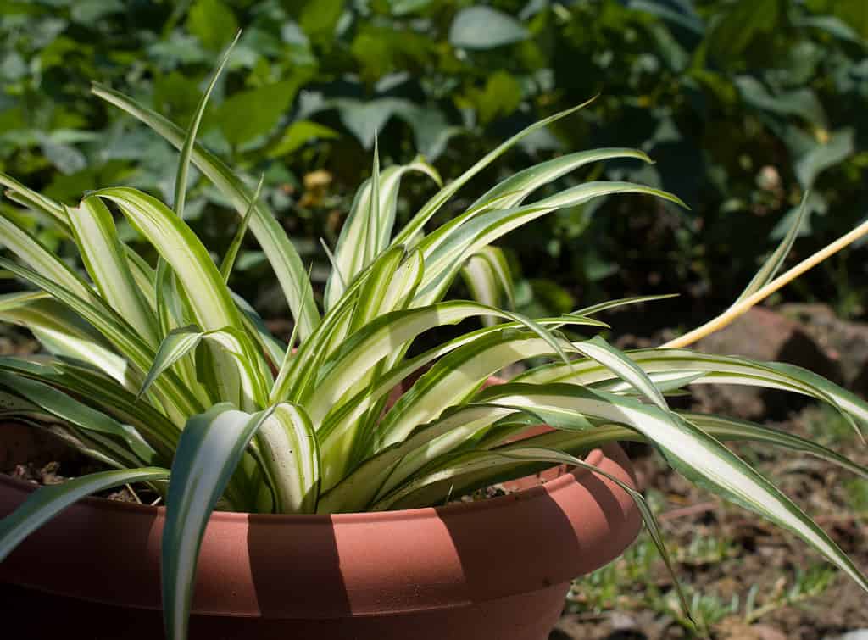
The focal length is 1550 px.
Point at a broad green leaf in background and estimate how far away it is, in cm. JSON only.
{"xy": [257, 109], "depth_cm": 101.8}
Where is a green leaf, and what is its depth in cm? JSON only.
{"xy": [392, 338], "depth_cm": 66.1}
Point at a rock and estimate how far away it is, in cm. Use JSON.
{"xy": [762, 346], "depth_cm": 121.9}
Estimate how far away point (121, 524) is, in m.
0.628
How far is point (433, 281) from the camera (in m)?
0.716
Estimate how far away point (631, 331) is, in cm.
129.3
